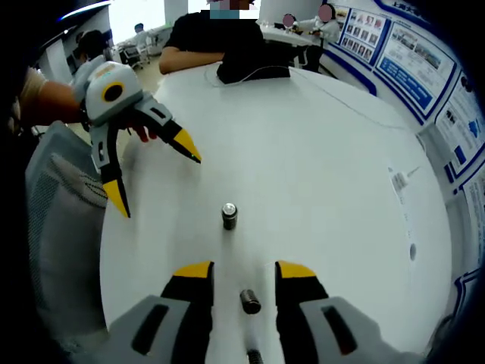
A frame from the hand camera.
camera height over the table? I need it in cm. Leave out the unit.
19.6
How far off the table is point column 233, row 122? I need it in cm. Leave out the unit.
0.0
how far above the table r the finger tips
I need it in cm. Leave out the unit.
5.7
